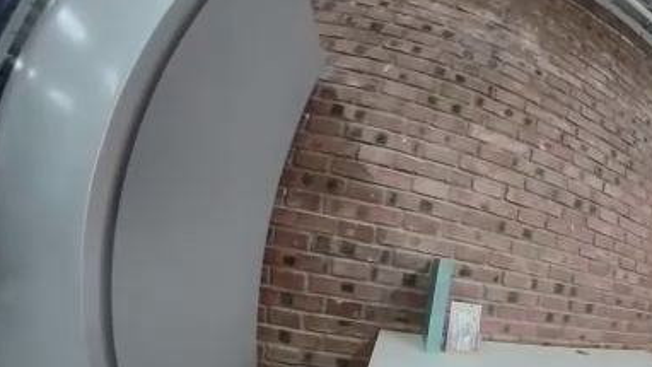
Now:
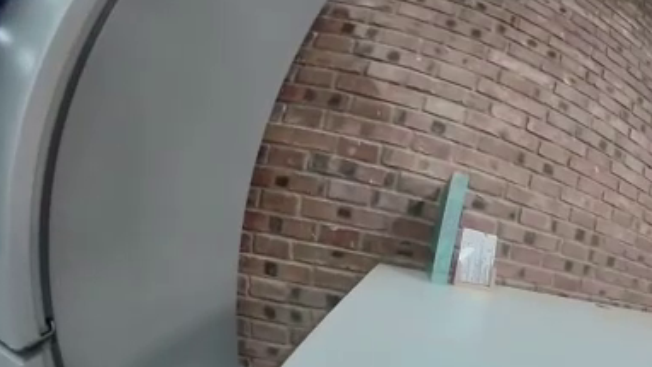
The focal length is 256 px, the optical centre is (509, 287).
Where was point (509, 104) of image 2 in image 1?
[489, 177]
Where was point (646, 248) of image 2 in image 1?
[623, 292]
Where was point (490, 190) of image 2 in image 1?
[475, 258]
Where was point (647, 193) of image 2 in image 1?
[623, 241]
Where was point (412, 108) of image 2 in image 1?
[401, 189]
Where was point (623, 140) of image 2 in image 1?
[598, 196]
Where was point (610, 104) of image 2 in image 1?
[584, 163]
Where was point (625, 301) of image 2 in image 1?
[605, 342]
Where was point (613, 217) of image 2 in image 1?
[590, 269]
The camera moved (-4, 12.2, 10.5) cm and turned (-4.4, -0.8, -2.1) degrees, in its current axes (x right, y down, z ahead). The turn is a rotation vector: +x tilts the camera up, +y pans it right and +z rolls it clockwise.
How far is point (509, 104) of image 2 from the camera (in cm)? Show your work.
Match in image 1: (489, 177)
Lens distortion: too large to triangulate
Depth by eye ≈ 67.5 cm
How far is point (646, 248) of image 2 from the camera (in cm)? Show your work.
Match in image 1: (623, 292)
Lens distortion: too large to triangulate
Depth by eye ≈ 101.5 cm
